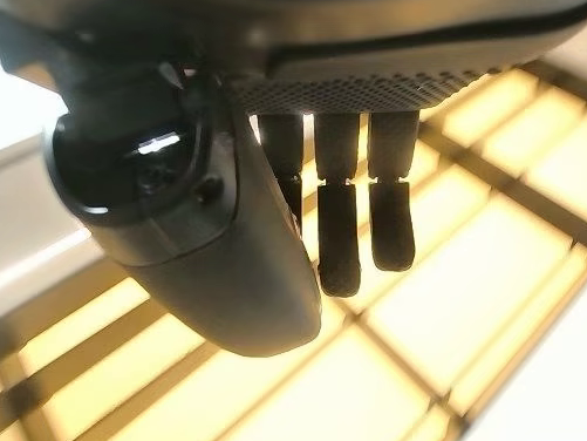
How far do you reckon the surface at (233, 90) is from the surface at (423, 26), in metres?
It comes to 0.031 metres.
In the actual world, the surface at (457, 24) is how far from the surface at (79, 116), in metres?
roughly 0.055 metres
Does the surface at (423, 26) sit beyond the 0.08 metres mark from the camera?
No.
